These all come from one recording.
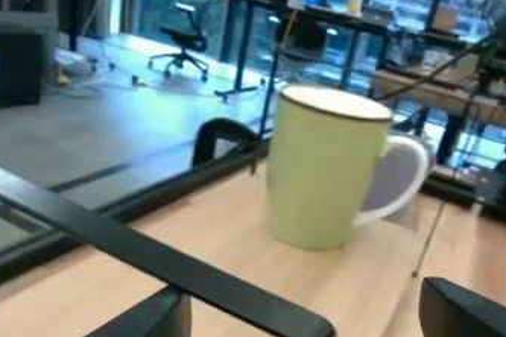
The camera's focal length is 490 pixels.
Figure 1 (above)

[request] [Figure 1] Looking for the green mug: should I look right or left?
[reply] right
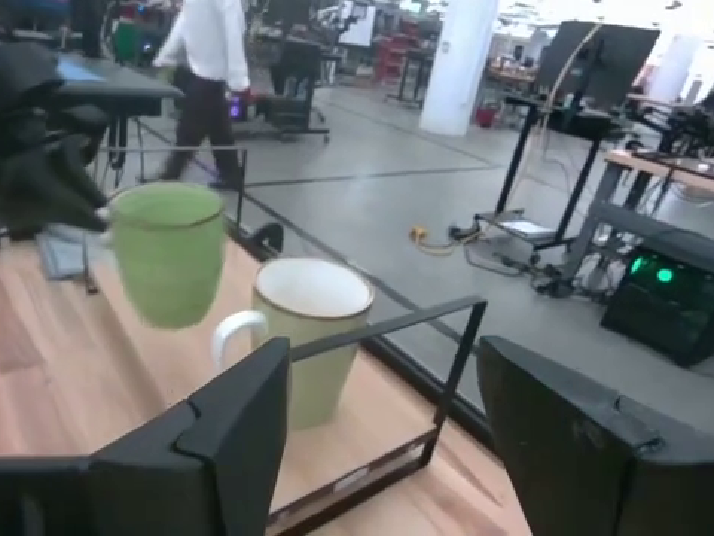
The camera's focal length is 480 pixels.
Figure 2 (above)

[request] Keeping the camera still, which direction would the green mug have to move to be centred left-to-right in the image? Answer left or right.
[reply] right
